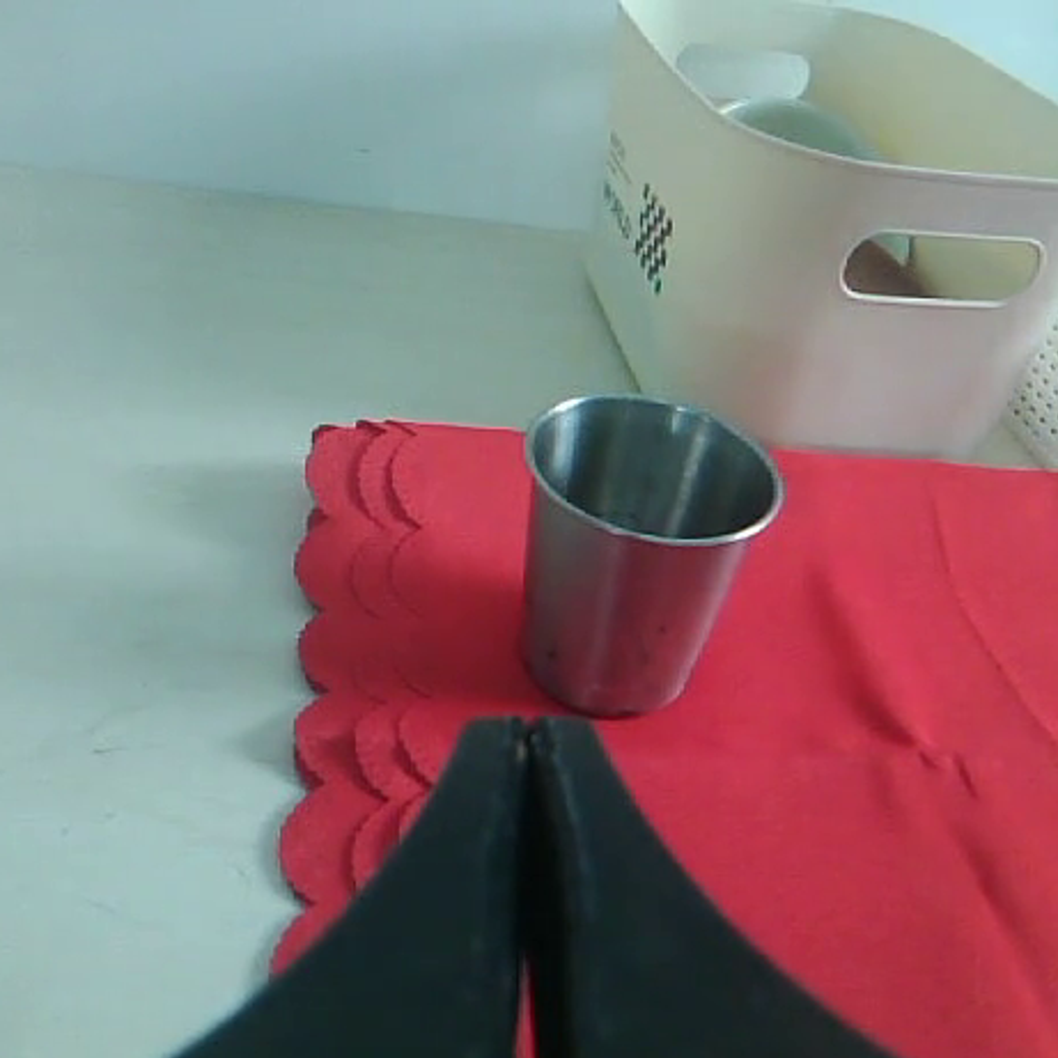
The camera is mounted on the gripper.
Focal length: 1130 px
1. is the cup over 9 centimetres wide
No.
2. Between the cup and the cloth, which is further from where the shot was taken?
The cloth.
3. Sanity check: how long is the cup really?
~9.6 centimetres.
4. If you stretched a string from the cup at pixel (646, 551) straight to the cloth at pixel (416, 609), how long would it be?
~10.8 centimetres.
